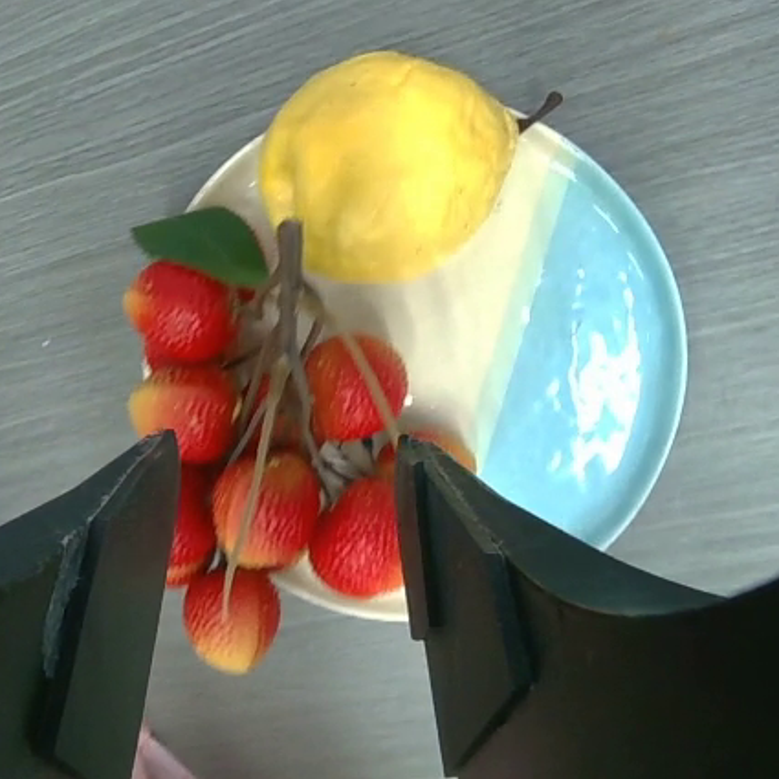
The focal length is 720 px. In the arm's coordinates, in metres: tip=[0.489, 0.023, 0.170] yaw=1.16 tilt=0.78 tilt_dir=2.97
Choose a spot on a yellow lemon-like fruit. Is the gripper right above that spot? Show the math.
Yellow lemon-like fruit: at (389, 160)
Going straight down, the gripper lands at: (356, 393)
Error right in the picture ≈ 0.012 m
Error up in the picture ≈ 0.070 m
Picture right, in the arm's axes = (cos(yaw), sin(yaw)) = (cos(1.16), sin(1.16)) = (0.399, 0.917)
Picture up, in the arm's axes = (-sin(yaw), cos(yaw)) = (-0.917, 0.399)
Move = error right · picture right + error up · picture up = 0.012 · (0.399, 0.917) + 0.070 · (-0.917, 0.399) = (-0.059, 0.039) m
Target = tip + move = (0.489, 0.023) + (-0.059, 0.039) = (0.430, 0.062) m
Distance to move = √((-0.059)² + 0.039²) = 0.071 m
Lined up (within 0.02 m)? 0.071 ≥ 0.02, so no
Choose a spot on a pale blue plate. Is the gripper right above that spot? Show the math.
Pale blue plate: at (592, 374)
Going straight down, the gripper lands at: (356, 393)
Error right in the picture ≈ 0.081 m
Error up in the picture ≈ 0.002 m
Picture right, in the arm's axes = (cos(yaw), sin(yaw)) = (cos(1.16), sin(1.16)) = (0.399, 0.917)
Picture up, in the arm's axes = (-sin(yaw), cos(yaw)) = (-0.917, 0.399)
Move = error right · picture right + error up · picture up = 0.081 · (0.399, 0.917) + 0.002 · (-0.917, 0.399) = (0.030, 0.075) m
Target = tip + move = (0.489, 0.023) + (0.030, 0.075) = (0.519, 0.098) m
Distance to move = √(0.030² + 0.075²) = 0.081 m
Lined up (within 0.02 m)? 0.081 ≥ 0.02, so no
